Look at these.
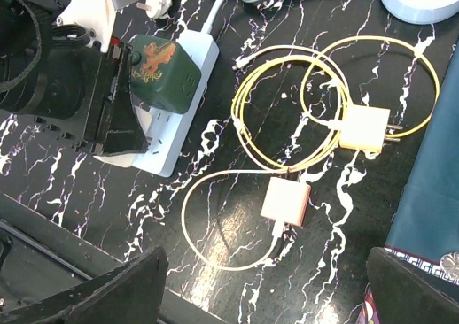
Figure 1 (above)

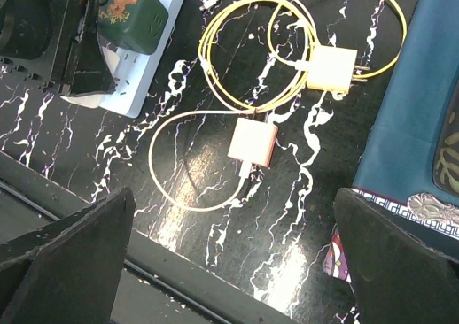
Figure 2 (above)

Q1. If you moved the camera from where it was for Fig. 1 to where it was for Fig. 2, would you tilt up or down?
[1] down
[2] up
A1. 1

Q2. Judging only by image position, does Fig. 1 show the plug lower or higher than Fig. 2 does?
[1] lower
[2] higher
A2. 1

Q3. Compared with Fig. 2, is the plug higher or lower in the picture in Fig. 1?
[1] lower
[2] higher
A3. 1

